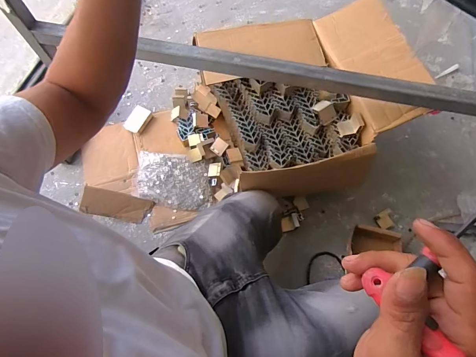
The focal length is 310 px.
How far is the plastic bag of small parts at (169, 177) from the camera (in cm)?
96.6
